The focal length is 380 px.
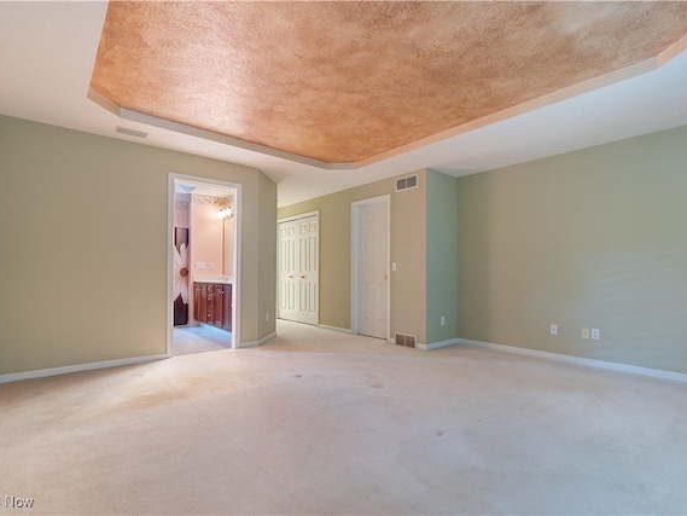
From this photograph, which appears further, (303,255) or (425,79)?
(303,255)

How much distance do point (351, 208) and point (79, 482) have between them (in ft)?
16.7

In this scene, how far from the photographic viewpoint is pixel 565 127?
12.1 feet

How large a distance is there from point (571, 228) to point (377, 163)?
255 centimetres

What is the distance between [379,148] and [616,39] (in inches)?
105

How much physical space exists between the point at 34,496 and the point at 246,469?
3.16 ft

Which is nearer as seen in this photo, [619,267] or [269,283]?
[619,267]

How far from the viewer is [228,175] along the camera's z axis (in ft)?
16.6

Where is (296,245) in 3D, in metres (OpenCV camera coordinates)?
(-0.96, -0.25, 7.72)

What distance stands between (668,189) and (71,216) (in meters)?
6.08

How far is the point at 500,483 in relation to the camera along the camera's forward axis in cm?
188

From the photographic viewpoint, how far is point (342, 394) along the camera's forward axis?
323 cm

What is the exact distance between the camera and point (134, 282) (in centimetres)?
427

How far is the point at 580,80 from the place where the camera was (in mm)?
2952

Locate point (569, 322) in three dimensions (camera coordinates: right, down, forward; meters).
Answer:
(2.71, 0.77, 4.43)

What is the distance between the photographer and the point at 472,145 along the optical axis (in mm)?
4292

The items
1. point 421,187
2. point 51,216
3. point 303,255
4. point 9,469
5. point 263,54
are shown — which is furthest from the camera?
point 303,255

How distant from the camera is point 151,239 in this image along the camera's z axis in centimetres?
440

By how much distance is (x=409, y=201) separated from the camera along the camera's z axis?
5.42 metres

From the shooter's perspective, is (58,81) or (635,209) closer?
(58,81)

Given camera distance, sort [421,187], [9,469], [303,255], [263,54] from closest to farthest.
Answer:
[9,469] < [263,54] < [421,187] < [303,255]

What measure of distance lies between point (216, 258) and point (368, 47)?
627 cm

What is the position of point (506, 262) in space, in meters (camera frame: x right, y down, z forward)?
(2.24, 0.07, 5.10)
